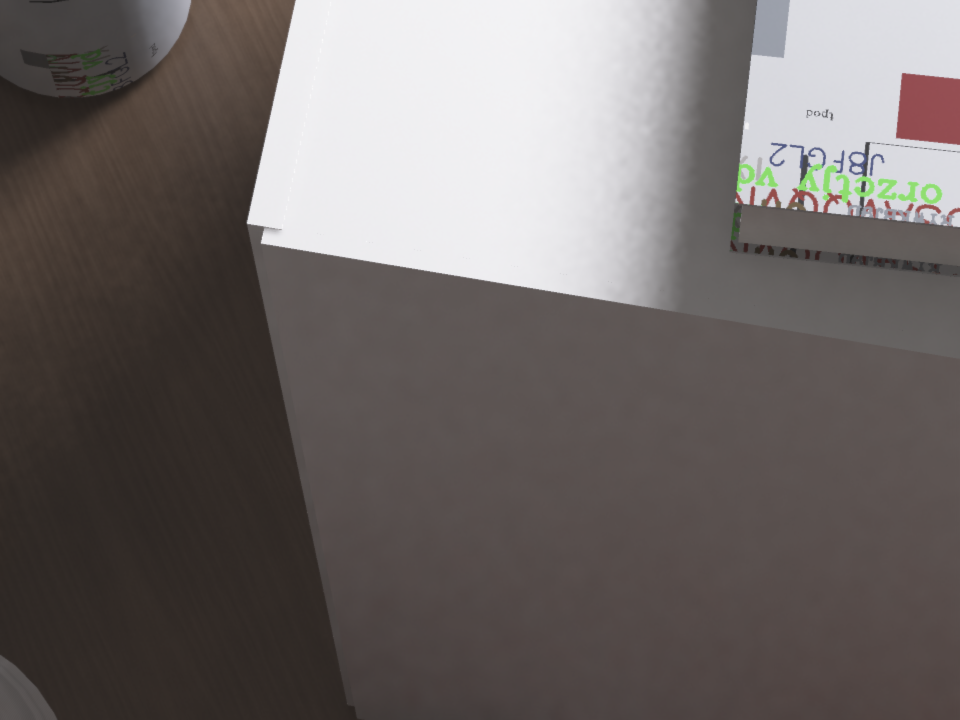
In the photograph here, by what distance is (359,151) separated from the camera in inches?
30.36

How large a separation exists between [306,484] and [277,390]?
0.788ft

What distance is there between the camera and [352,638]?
1045 mm

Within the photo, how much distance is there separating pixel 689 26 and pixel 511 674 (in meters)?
0.314

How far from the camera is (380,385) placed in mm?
835

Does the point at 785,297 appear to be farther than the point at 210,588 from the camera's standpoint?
No

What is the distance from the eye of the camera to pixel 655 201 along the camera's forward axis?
0.766 m

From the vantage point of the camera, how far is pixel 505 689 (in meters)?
1.067

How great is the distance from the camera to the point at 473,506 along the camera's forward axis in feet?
2.978

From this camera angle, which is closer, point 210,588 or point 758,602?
point 758,602

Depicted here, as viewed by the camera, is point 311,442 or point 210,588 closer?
point 311,442

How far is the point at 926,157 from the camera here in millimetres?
739

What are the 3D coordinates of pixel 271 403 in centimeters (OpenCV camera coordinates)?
(-6.4, 1.3, 116.5)

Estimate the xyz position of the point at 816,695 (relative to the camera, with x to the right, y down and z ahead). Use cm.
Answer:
(8.9, 8.9, 101.2)

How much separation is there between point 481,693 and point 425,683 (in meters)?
0.016

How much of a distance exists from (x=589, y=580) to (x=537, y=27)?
8.26 inches

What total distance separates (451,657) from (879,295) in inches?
12.35

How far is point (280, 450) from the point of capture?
1.160 meters

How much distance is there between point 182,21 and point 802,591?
0.362 metres

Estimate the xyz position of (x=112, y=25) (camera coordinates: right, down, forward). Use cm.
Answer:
(-11.1, -10.1, 115.3)

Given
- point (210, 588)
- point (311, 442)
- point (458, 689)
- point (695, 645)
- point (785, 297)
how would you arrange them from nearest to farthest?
point (785, 297) < point (311, 442) < point (695, 645) < point (458, 689) < point (210, 588)

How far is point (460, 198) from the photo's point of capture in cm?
76.7

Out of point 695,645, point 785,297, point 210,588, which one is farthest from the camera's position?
point 210,588
